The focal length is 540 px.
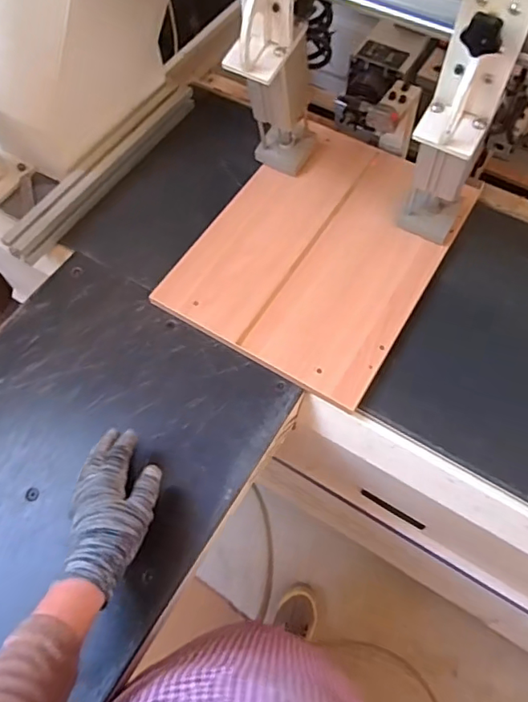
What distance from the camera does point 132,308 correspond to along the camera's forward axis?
76.1 centimetres

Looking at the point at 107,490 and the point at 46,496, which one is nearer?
the point at 107,490

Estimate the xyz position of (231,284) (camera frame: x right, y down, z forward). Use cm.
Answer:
(-4.4, -9.4, 75.3)

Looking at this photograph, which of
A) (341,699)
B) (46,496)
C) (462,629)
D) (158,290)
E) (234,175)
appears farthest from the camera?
(462,629)

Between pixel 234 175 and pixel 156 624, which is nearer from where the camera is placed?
pixel 156 624

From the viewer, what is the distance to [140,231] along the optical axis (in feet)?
2.660

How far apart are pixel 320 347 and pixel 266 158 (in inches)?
13.21

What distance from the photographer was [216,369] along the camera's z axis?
0.711 meters

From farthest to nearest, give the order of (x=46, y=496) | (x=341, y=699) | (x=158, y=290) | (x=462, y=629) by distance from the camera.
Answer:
(x=462, y=629) > (x=158, y=290) > (x=46, y=496) > (x=341, y=699)

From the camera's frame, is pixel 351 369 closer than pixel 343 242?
Yes

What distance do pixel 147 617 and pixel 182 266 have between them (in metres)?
0.441

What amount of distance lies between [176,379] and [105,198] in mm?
331

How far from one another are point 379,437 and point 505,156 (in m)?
1.309

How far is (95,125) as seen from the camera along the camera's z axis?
0.826 meters

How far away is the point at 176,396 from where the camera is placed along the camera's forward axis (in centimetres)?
70.1

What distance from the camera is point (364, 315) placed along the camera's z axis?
72.6 cm

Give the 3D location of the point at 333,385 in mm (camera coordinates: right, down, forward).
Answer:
(87, 42, 680)

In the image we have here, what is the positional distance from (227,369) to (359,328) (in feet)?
0.599

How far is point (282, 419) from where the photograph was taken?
681 mm

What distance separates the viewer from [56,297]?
771 millimetres

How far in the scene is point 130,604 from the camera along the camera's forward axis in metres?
0.597

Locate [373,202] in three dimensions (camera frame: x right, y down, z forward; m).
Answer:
(0.169, -0.231, 0.820)

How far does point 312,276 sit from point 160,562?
1.352 ft
